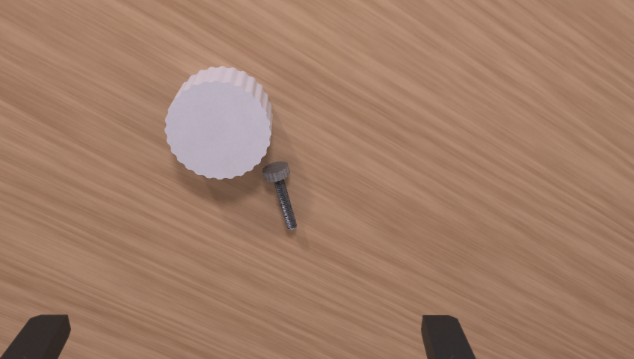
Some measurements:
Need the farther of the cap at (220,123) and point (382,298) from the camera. The farther one is point (382,298).
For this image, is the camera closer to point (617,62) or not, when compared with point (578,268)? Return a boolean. True
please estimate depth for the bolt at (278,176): Roughly 30.6 centimeters.
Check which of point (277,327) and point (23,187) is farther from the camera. Point (277,327) is deeper.
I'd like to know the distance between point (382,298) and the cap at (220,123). Roughly 15.6 centimeters in a straight line.
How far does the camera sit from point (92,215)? Maybe 32.7 centimeters.
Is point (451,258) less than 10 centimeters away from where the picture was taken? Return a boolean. False
